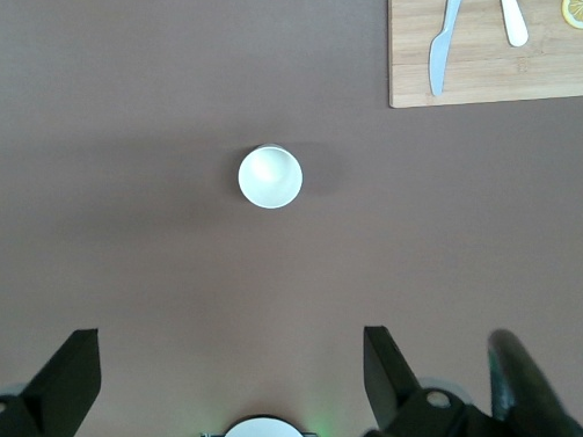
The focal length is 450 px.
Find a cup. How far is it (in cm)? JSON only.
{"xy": [270, 174], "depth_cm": 59.7}
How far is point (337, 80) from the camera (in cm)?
59.3
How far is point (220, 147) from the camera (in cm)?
61.6
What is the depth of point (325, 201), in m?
0.63
